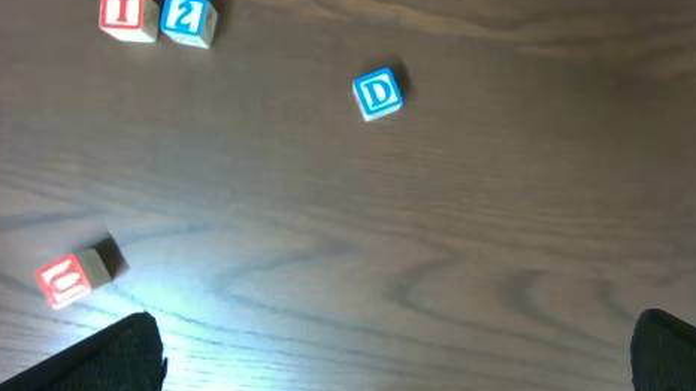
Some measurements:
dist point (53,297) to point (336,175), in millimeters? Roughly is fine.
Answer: 220mm
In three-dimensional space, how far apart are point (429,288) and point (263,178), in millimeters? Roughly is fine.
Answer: 159mm
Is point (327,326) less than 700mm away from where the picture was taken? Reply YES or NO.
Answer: YES
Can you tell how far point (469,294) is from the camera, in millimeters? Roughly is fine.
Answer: 391mm
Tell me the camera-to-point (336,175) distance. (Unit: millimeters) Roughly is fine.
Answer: 391mm
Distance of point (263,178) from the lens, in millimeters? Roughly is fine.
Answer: 391mm
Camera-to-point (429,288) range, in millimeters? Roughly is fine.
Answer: 391mm
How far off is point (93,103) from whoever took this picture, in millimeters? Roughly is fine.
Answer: 391mm
